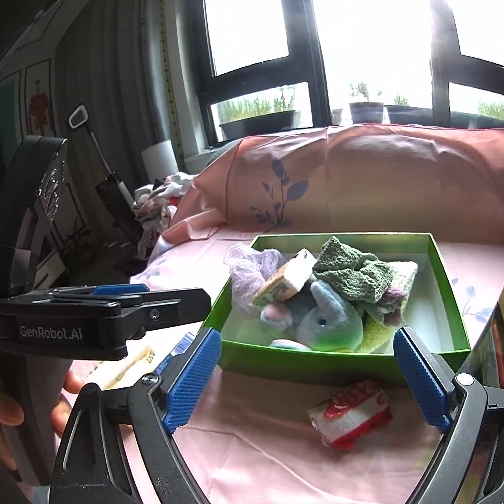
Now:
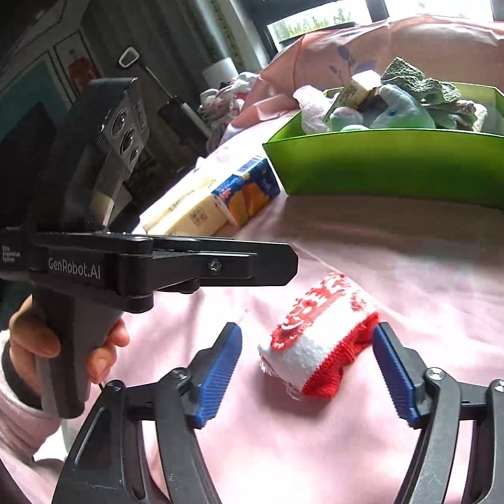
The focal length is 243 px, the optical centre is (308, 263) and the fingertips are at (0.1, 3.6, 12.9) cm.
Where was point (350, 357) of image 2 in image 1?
out of view
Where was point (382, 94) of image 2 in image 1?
[313, 293]
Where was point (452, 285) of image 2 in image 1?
[368, 469]
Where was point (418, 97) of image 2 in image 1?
[349, 299]
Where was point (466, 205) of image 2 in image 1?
[386, 390]
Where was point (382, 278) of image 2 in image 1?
[313, 468]
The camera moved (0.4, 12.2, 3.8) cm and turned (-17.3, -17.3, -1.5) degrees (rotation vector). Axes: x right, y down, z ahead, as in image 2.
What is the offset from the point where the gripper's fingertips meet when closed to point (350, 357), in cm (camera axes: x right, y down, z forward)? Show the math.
Same point in image 1: out of view, so can't triangulate
Depth by eye: about 12.2 cm
Right of the camera: about 2.3 cm
Down from the camera: about 5.0 cm
From the fingertips = (right, down, depth) - fingertips = (2.3, 5.0, 12.2) - (0.1, 3.6, 12.9) = (2.2, 1.4, -0.7) cm
Between the fingers? maybe
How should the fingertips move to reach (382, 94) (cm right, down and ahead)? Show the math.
Same point in image 1: (313, 293)
Lens distortion: too large to triangulate
Depth by eye: about 18.3 cm
Right of the camera: about 7.1 cm
Down from the camera: about -16.2 cm
From the fingertips = (right, down, depth) - fingertips = (7.1, -16.2, 18.3) - (0.1, 3.6, 12.9) = (7.0, -19.8, 5.4) cm
Between the fingers? no
